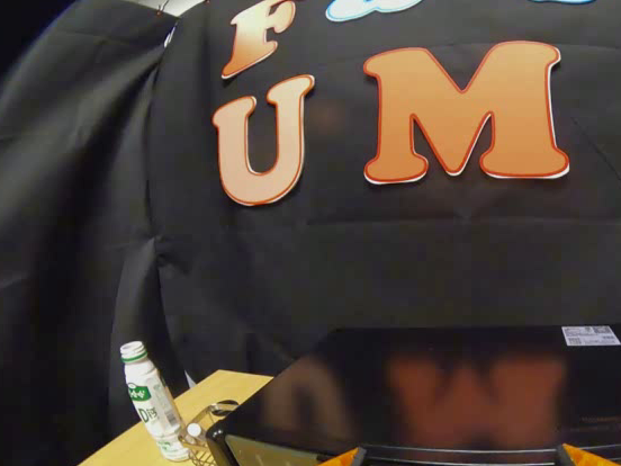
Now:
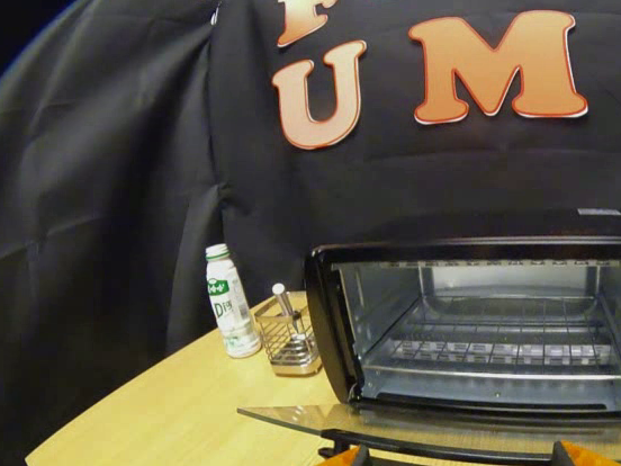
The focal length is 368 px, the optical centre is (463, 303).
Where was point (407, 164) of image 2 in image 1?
[355, 230]
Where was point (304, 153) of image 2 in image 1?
[243, 209]
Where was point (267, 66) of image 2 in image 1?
[209, 101]
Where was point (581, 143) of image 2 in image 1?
[557, 209]
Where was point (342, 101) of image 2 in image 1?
[284, 150]
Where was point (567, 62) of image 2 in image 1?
[548, 108]
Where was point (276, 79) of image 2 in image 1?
[216, 117]
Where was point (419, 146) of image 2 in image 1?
[369, 211]
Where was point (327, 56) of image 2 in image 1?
[271, 93]
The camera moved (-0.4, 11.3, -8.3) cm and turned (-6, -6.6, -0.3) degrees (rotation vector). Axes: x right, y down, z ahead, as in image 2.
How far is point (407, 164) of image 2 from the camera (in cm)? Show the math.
Match in image 1: (355, 230)
Lens distortion: too large to triangulate
Depth ≈ 70.1 cm
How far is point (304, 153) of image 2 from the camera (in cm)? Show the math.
Match in image 1: (243, 209)
Lens distortion: too large to triangulate
Depth ≈ 74.4 cm
